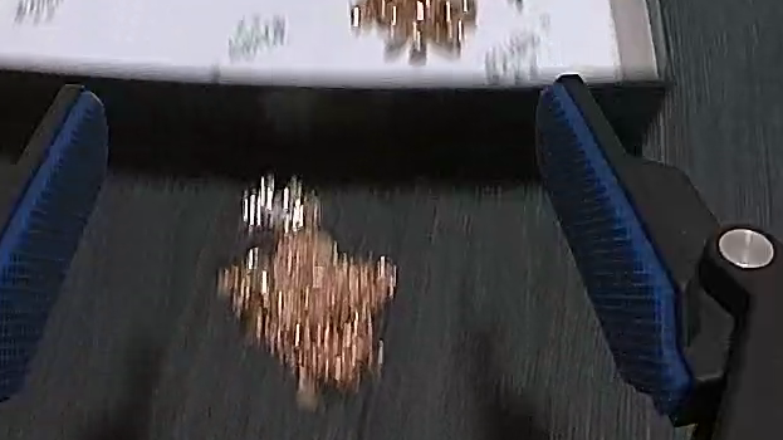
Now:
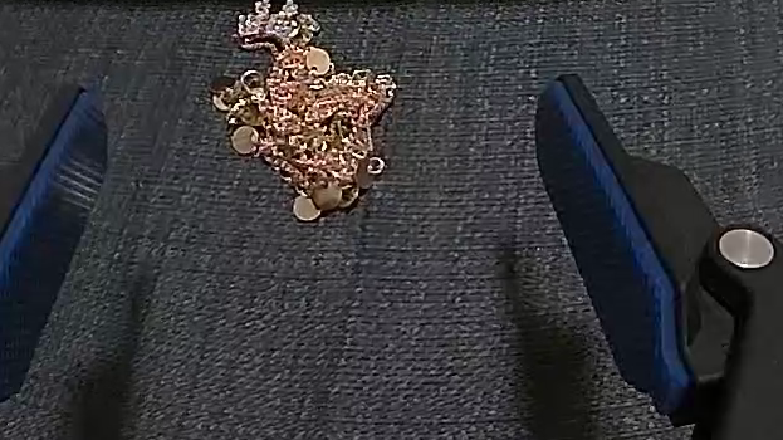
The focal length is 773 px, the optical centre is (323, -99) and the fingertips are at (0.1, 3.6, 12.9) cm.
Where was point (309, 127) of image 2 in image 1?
[311, 316]
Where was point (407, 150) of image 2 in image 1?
[407, 340]
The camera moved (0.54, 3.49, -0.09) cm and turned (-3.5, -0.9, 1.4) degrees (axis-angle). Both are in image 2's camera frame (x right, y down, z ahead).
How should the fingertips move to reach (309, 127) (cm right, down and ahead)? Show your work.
In image 1: (311, 316)
Lens distortion: too large to triangulate
Depth by eye ≈ 16.4 cm
Right of the camera = (x - centre x) · depth / focal length = (309 - 323) · 16.4 / 773 = -0.3 cm
Down from the camera = (y - centre y) · depth / focal length = (127 - (-99)) · 16.4 / 773 = 4.8 cm
Offset = (right, down, depth) - fingertips = (-0.3, 4.8, 16.4) - (0.1, 3.6, 12.9) = (-0.4, 1.2, 3.5) cm
Between the fingers? no
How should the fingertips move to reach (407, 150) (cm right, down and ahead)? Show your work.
In image 1: (407, 340)
Lens distortion: too large to triangulate
Depth by eye ≈ 16.0 cm
Right of the camera ≈ 1.8 cm
Down from the camera ≈ 5.4 cm
Offset = (right, down, depth) - fingertips = (1.8, 5.4, 16.0) - (0.1, 3.6, 12.9) = (1.7, 1.8, 3.1) cm
Between the fingers? no
